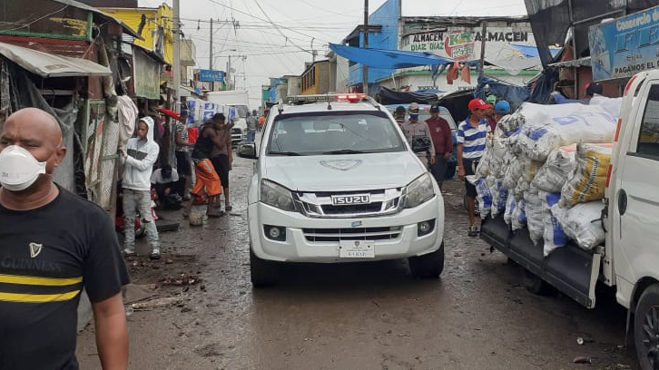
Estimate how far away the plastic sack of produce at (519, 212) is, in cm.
596.1
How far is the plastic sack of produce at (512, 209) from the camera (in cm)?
615.2
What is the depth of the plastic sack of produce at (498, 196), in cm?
670.3
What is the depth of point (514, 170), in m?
6.043
